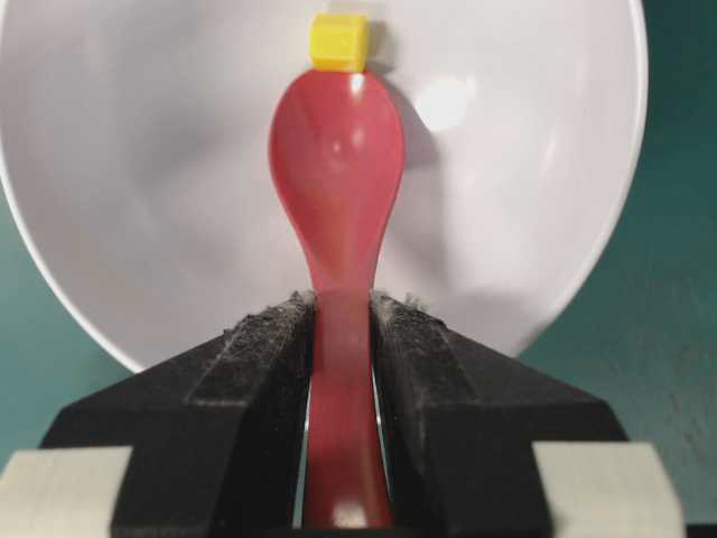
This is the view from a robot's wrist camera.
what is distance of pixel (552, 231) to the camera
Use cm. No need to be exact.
Its depth is about 17 centimeters.

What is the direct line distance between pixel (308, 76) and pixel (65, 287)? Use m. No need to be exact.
I'd say 0.09 meters.

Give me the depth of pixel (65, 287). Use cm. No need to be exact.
I'd estimate 18 centimeters.

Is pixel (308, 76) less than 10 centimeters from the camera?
No

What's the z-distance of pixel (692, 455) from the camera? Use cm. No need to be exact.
Close to 23 centimeters.

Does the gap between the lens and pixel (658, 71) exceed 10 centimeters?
Yes

